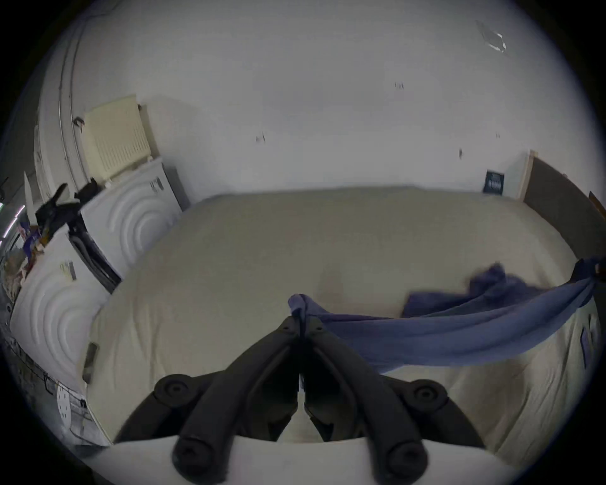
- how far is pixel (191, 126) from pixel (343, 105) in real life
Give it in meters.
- Around 0.789 m
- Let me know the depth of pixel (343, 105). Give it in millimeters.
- Around 591 mm
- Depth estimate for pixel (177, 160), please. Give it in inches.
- Around 33.6 in
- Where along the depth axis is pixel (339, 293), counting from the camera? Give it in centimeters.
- Around 33.9 cm
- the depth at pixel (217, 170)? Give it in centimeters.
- Around 87.3 cm
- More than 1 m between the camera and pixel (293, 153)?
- No
